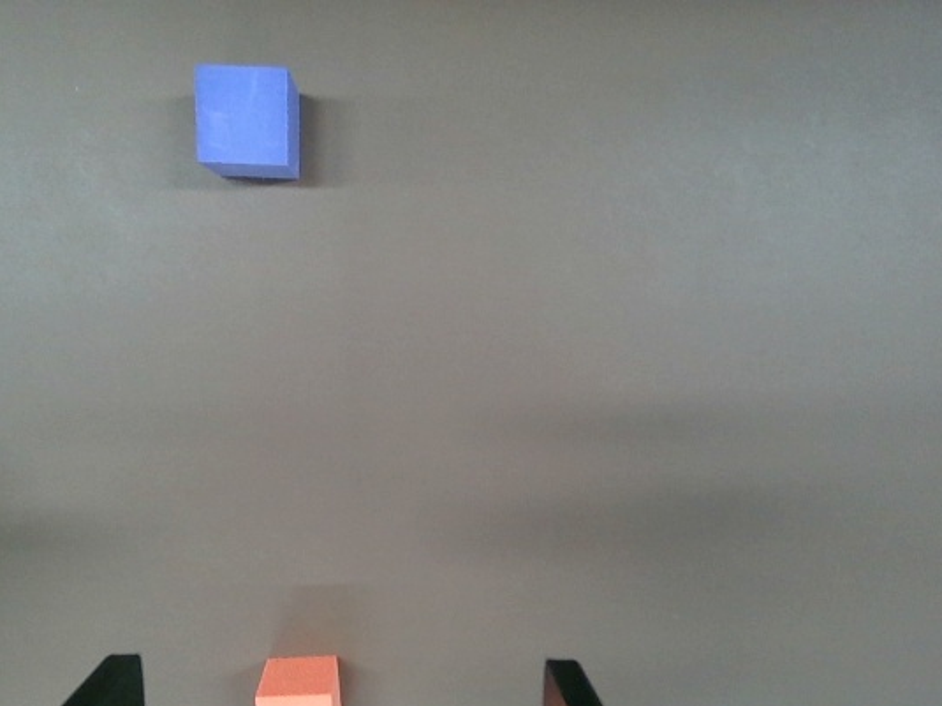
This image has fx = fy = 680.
Input: Which of the orange block at [298, 691] or the blue block at [247, 106] survives longer if the picture is cropped downward from its top?
Output: the orange block
Input: Turn the image upside down: which of the orange block at [298, 691] or the blue block at [247, 106] would now appear lower?
Output: the blue block
Input: For someone standing behind the camera and looking the same way, is the orange block at [298, 691] to their left or right?
Output: left
Input: If the goal is to get the orange block at [298, 691] farther from the photo's vertical midline, should I tap its right or left side?
Output: right
Input: Would it be wrong to say the blue block at [247, 106] is in the left half of the picture?
Output: no
Input: Compared with the right side of the image, does the left side show more or less of the blue block at [247, 106]?
Output: more
